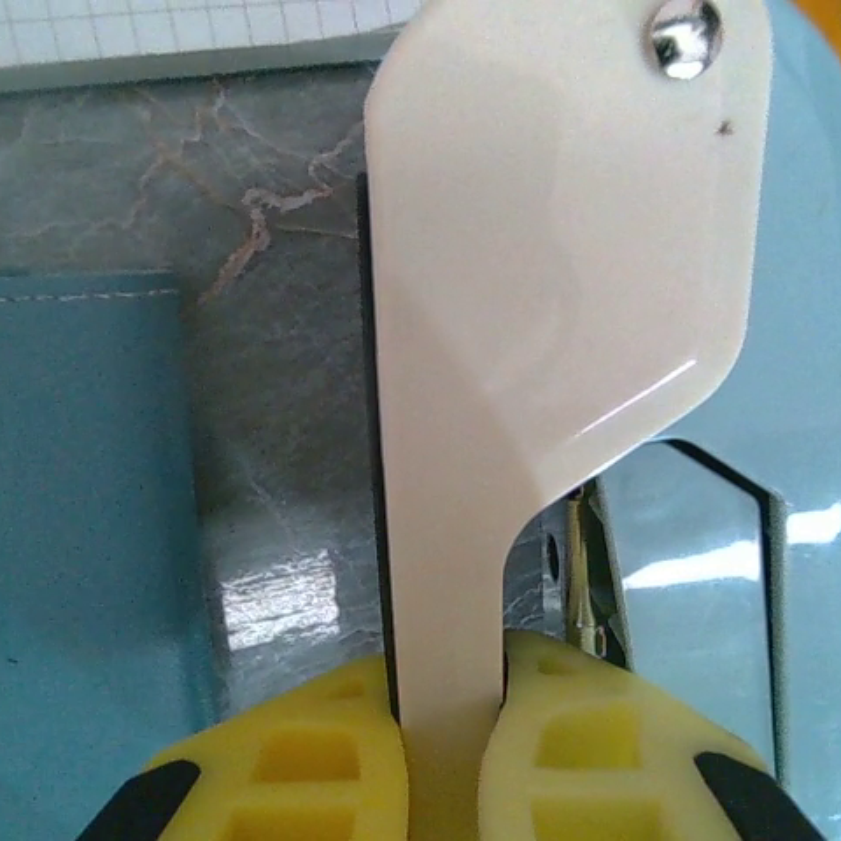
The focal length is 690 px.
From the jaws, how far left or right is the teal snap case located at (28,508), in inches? Estimate: 2.5in left.
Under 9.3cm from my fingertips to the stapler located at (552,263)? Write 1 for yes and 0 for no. 1
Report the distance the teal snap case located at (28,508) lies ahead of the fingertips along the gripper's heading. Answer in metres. 0.019m or so.
